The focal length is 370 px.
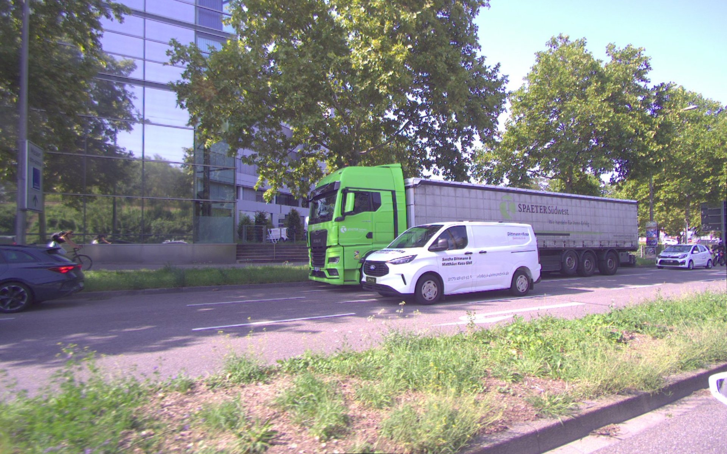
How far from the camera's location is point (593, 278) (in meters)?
14.4

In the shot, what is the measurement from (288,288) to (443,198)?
5.88 metres

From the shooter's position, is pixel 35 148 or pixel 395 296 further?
pixel 35 148

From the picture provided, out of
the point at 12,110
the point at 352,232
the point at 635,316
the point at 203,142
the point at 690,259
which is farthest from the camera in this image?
the point at 690,259

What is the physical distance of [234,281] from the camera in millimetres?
12302

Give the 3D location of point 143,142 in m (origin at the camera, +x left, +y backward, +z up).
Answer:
(12.17, -20.39, 4.59)

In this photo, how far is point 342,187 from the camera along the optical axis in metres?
11.0

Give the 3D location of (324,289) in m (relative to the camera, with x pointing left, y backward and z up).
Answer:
(1.25, -11.17, -1.73)

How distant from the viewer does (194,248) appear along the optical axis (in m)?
21.5

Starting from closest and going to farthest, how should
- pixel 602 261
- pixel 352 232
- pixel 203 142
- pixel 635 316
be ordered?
1. pixel 635 316
2. pixel 352 232
3. pixel 203 142
4. pixel 602 261

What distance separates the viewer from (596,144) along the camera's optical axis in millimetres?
20634

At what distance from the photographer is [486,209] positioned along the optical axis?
13.7 metres

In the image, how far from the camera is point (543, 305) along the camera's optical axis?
810 cm

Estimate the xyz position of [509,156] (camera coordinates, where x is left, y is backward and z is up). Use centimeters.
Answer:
(-917, -2378, 446)

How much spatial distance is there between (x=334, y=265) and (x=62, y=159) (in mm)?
25184

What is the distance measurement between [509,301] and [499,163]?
16.2 metres

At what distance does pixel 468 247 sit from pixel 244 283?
7.37 metres

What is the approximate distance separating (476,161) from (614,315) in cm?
1913

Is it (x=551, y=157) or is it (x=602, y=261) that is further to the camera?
(x=551, y=157)

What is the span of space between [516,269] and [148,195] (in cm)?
1937

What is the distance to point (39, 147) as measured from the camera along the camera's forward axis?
11507mm

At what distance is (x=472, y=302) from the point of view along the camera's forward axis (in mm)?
8422
